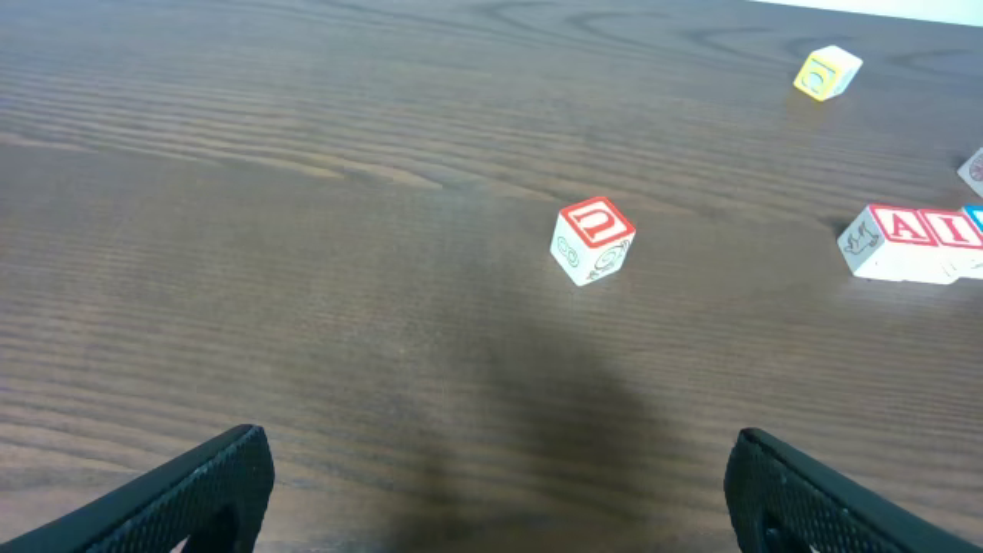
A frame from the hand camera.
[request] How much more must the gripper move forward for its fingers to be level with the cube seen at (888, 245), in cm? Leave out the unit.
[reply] 17.8
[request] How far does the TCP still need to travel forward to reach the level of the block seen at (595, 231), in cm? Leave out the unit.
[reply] 16.6
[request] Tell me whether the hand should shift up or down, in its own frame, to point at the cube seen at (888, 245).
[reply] down
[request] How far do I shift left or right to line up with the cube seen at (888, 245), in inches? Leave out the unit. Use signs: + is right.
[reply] +8.4
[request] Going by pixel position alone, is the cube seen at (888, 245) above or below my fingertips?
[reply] above
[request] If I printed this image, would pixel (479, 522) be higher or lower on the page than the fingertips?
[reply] lower
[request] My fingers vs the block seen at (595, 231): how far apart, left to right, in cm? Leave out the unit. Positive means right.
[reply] +5.1
